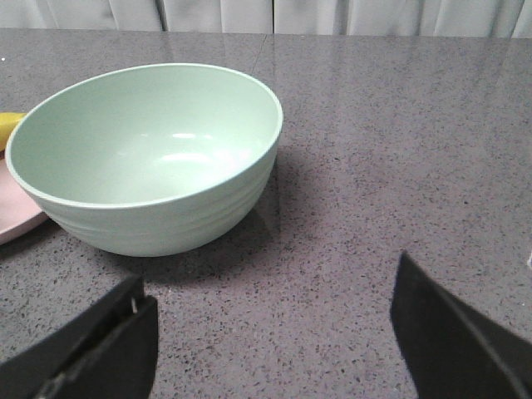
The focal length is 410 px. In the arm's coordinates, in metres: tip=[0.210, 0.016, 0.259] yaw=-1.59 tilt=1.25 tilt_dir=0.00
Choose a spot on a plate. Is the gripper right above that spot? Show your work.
Plate: pixel (21, 211)
Where the gripper would land: below the picture
Error right in the picture ≈ -0.230 m
Error up in the picture ≈ 0.206 m
Picture right, in the arm's axes = (cos(yaw), sin(yaw)) = (cos(-1.59), sin(-1.59)) = (-0.019, -1.000)
Picture up, in the arm's axes = (-sin(yaw), cos(yaw)) = (1.000, -0.019)
Move = error right × picture right + error up × picture up = -0.230 × (-0.019, -1.000) + 0.206 × (1.000, -0.019) = (0.210, 0.226) m
New position = tip + move = (0.210, 0.016) + (0.210, 0.226) = (0.420, 0.242) m
Distance to move = √(0.210² + 0.226²) = 0.309 m
Lined up (within 0.02 m)? 0.309 ≥ 0.02, so no
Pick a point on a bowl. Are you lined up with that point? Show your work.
Bowl: pixel (146, 158)
Where the gripper would land: below the picture
Error right in the picture ≈ -0.123 m
Error up in the picture ≈ 0.256 m
Picture right, in the arm's axes = (cos(yaw), sin(yaw)) = (cos(-1.59), sin(-1.59)) = (-0.019, -1.000)
Picture up, in the arm's axes = (-sin(yaw), cos(yaw)) = (1.000, -0.019)
Move = error right × picture right + error up × picture up = -0.123 × (-0.019, -1.000) + 0.256 × (1.000, -0.019) = (0.258, 0.118) m
New position = tip + move = (0.210, 0.016) + (0.258, 0.118) = (0.468, 0.134) m
Distance to move = √(0.258² + 0.118²) = 0.284 m
Lined up (within 0.02 m)? 0.284 ≥ 0.02, so no
